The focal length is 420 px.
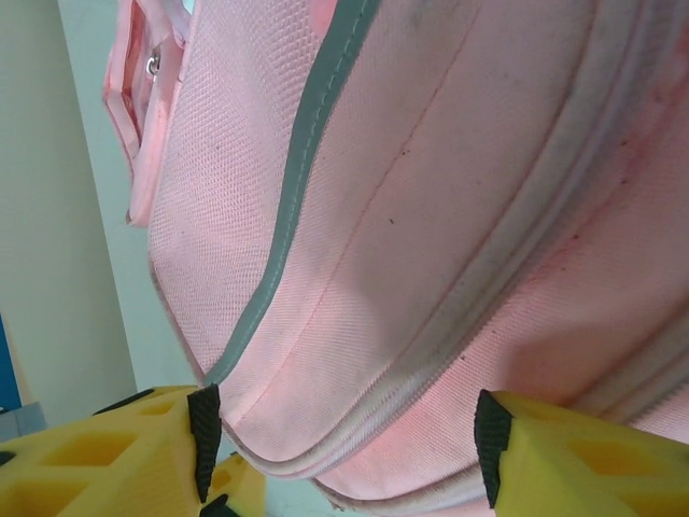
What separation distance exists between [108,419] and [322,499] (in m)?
0.352

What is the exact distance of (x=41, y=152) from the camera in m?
0.598

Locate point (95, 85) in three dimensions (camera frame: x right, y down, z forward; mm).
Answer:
(-320, -224, 542)

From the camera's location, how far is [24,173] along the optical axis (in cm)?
58.3

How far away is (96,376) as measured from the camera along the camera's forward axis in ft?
2.074

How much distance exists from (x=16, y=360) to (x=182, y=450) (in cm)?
64.8

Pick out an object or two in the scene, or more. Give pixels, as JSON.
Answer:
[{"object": "bag", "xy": [431, 215]}]

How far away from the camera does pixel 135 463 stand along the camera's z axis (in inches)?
2.42

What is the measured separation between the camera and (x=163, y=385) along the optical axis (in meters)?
0.560

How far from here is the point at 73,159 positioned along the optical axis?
62.5cm

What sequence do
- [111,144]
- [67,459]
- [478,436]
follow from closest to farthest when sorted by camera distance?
1. [67,459]
2. [478,436]
3. [111,144]

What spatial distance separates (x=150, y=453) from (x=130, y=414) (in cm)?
1.5

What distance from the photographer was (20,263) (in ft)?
1.883

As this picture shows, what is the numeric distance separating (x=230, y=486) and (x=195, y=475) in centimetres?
16.4

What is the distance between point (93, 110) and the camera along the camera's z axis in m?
0.561

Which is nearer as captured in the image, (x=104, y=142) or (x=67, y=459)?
(x=67, y=459)

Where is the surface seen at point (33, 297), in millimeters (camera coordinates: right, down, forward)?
(-429, 55, 582)
